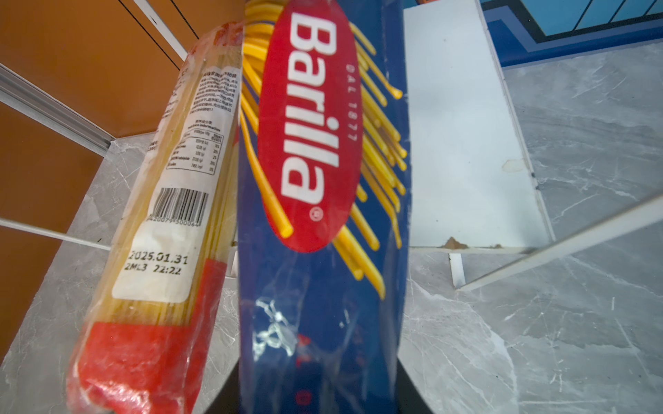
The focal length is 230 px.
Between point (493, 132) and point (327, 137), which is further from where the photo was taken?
point (493, 132)

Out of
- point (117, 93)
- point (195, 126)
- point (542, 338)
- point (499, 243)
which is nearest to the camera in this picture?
point (499, 243)

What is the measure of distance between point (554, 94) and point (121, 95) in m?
0.74

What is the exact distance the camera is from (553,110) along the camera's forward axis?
29.6cm

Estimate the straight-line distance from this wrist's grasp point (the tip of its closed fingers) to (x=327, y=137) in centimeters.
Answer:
7.2

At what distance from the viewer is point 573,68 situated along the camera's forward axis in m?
0.31

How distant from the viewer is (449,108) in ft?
0.49

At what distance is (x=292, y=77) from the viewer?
7.8 cm

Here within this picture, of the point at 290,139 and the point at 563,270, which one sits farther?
the point at 563,270

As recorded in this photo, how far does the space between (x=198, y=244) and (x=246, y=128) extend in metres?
0.09

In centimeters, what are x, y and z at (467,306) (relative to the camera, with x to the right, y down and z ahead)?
(14.9, 10.4, 24.1)

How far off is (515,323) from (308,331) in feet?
0.89

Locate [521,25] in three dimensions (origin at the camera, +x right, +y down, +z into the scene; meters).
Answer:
(0.270, -0.224, 0.317)

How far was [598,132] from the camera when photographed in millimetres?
272

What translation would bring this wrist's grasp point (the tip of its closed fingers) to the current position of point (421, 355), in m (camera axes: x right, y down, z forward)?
(0.101, 0.097, 0.141)

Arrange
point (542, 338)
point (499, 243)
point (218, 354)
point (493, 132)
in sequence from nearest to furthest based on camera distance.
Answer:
1. point (499, 243)
2. point (493, 132)
3. point (542, 338)
4. point (218, 354)

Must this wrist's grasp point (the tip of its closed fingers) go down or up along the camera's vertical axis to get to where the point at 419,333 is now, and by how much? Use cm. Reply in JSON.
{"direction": "down", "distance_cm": 8.1}

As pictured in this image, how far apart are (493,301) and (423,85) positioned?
214mm

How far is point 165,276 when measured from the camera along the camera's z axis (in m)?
0.12

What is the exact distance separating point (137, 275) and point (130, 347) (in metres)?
0.03

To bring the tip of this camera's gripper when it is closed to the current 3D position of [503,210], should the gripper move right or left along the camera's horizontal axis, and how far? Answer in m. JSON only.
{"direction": "right", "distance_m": 0.093}

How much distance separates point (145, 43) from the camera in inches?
14.72

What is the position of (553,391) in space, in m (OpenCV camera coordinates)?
(0.199, 0.156, 0.202)

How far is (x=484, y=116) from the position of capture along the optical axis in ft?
0.46

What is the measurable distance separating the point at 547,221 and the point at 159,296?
191 millimetres

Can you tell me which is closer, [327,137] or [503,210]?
[327,137]

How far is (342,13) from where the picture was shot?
84 millimetres
